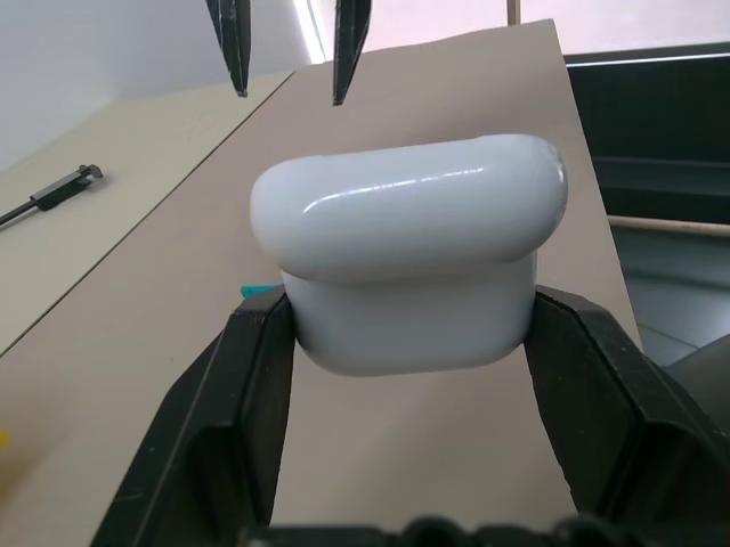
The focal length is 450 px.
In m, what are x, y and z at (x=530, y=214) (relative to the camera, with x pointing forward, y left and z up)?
(0.067, -0.025, 0.009)

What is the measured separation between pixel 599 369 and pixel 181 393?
0.202 ft

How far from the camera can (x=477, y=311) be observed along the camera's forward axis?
0.279ft

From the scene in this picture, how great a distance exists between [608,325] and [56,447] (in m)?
0.258

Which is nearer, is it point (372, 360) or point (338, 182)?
point (338, 182)

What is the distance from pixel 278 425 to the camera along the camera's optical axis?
80mm

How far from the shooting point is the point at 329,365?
0.309ft

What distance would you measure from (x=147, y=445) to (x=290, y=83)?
0.654 metres

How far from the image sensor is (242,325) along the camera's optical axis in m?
0.076

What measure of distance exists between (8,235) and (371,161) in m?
0.517

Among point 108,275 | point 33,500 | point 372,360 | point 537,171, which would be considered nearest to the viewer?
point 537,171

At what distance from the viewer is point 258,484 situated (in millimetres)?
66

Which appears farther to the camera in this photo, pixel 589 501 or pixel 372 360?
pixel 372 360

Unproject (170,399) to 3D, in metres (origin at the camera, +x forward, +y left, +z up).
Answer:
(0.065, 0.028, -0.018)

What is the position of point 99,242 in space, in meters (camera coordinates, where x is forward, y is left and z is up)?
(0.385, 0.230, 0.031)

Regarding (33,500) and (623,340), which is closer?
(623,340)

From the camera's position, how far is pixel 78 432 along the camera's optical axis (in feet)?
0.748

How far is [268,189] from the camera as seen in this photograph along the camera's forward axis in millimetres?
70

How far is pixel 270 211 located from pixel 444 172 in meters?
0.027

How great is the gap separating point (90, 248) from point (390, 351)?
379 millimetres

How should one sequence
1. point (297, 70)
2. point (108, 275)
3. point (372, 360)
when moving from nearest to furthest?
1. point (372, 360)
2. point (108, 275)
3. point (297, 70)

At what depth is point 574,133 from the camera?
1.127ft

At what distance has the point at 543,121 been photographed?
1.216 feet
